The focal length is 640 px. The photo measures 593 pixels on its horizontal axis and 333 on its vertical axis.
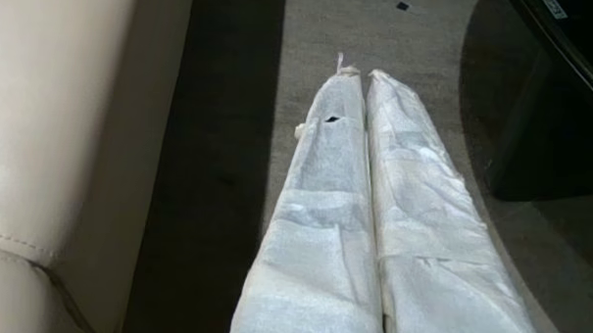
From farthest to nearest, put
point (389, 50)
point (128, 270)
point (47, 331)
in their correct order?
point (389, 50) > point (128, 270) > point (47, 331)

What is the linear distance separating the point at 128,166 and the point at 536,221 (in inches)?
22.98

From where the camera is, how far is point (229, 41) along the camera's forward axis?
942mm

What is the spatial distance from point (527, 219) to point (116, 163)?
60.2 cm

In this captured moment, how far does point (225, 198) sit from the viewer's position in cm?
81.0

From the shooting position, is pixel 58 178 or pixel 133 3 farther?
pixel 133 3

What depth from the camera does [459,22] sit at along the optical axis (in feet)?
3.33

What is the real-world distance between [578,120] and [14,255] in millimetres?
546

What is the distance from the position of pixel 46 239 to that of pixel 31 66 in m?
0.10

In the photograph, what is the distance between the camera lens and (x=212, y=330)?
0.73 m

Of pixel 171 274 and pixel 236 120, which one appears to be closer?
pixel 171 274

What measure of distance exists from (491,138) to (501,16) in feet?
0.81

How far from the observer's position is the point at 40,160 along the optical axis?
341 mm

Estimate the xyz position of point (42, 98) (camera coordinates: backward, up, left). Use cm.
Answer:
(-35.5, 3.8, 14.3)

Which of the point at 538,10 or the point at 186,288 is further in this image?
the point at 186,288

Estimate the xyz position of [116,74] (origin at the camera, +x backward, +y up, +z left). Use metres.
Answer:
(-0.390, 0.056, 0.112)

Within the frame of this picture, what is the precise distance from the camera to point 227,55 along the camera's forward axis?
92.9 centimetres

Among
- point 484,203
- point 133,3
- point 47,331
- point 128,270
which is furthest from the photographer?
point 484,203

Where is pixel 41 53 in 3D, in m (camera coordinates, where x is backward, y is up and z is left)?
(-0.368, 0.066, 0.149)

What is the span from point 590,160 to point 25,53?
0.62 meters

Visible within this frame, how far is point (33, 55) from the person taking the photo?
0.37 meters

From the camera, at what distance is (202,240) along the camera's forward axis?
780 millimetres

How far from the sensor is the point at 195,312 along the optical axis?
73.6 cm
